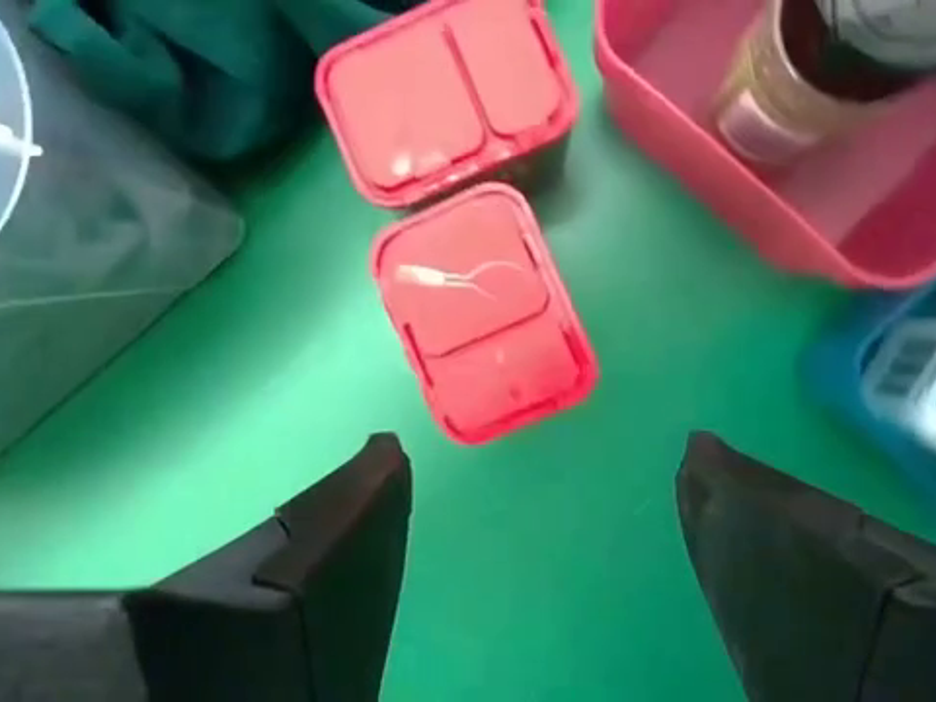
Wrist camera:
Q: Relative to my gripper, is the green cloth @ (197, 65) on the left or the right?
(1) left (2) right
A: (1)
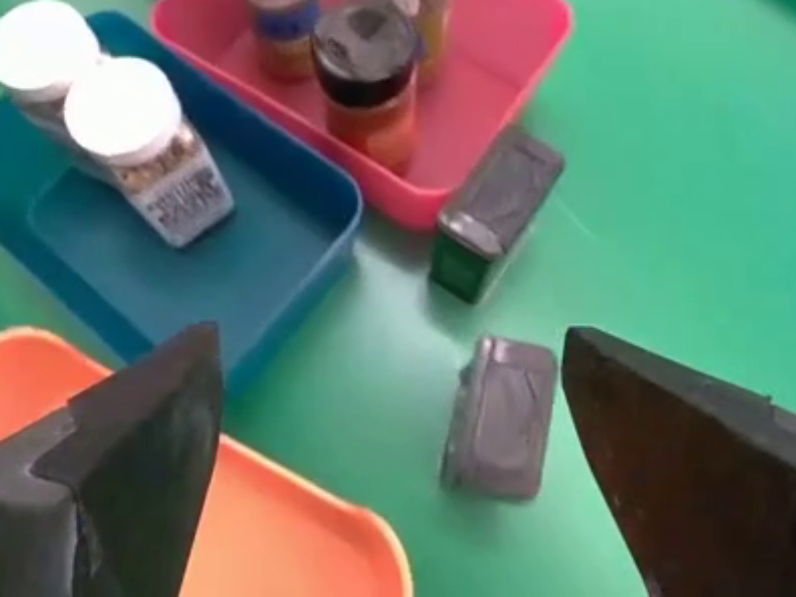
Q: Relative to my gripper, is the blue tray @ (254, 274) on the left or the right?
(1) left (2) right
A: (1)
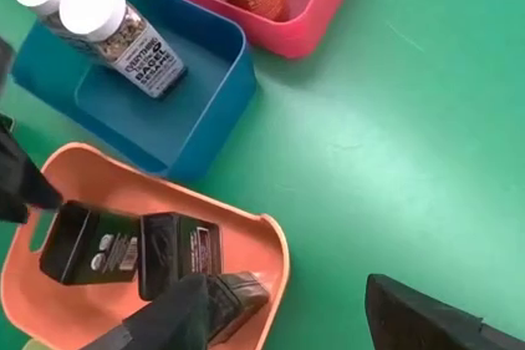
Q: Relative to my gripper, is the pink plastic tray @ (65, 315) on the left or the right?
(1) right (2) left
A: (2)
